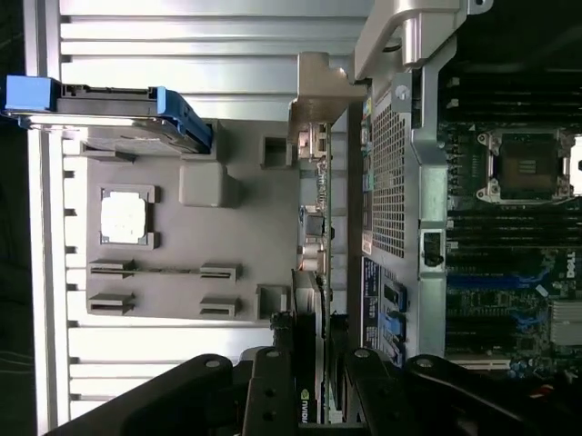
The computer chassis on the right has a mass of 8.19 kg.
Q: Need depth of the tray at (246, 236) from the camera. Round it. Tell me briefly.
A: Relative to the camera, the tray at (246, 236) sits at a depth of 37 centimeters.
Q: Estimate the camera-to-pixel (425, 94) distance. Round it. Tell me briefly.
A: From the lens, pixel (425, 94) is about 22 centimeters away.
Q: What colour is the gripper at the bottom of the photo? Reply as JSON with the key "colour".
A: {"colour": "black"}
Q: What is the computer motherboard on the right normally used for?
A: It connects a computer's processor, memory and other parts so they can work together.
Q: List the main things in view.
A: Gripper, graphics card, grey holder, blue-ended drive caddy, computer chassis, motherboard
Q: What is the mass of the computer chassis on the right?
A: The computer chassis on the right has a mass of 8.19 kg.
